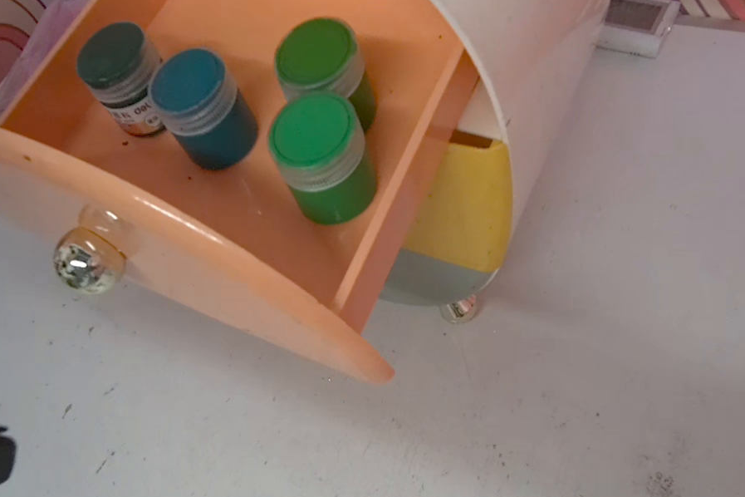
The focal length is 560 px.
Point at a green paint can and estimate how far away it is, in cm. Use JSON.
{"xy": [316, 134], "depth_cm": 20.4}
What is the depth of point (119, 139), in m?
0.28
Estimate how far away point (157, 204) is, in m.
0.17
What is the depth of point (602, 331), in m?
0.37
